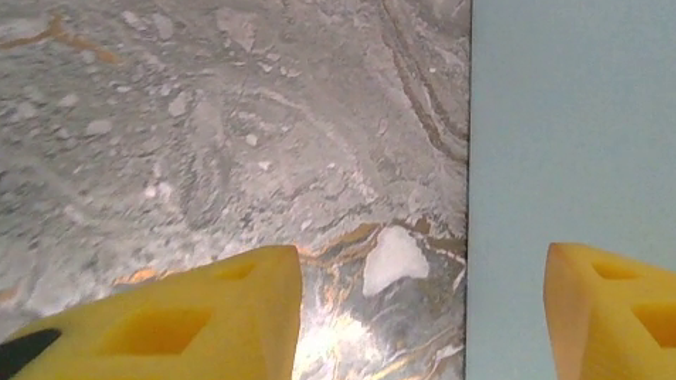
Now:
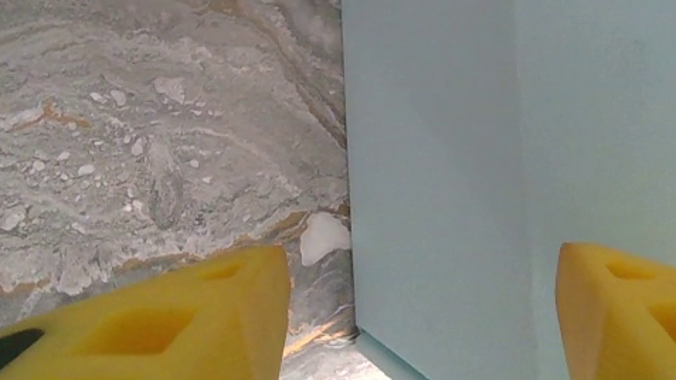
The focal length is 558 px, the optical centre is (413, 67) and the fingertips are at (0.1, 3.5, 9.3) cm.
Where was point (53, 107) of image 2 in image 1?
[63, 22]
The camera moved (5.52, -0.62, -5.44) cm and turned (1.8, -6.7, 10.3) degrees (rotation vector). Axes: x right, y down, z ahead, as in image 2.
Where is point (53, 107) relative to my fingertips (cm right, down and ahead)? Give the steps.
In image 1: (63, 22)
Lens distortion: small
Corrected for the turn = (63, 22) rotated by (-1.8, 6.7, -10.3) degrees = (147, 95)
Parallax in x = 147 - 53 = 94 px
Pixels from centre = 147 - 413 = -266 px
Depth = (focal length * move right - pixels from centre * move ahead) / parallax = (558 * 5.52 - (-266) * (-5.44)) / 94 = (3080.16 - 1447.04) / 94 = 1633.12 / 94 = 17.4 cm
Right of the camera = (x - centre x) * depth / focal length = (53 - 413) * 17.4 / 558 = -11.2 cm
Down from the camera = (y - centre y) * depth / focal length = (107 - 67) * 17.4 / 558 = 1.2 cm
Offset = (right, down, depth) - fingertips = (-11.2, 1.2, 17.4) - (0.1, 3.5, 9.3) = (-11.3, -2.3, 8.1) cm
Between the fingers? no
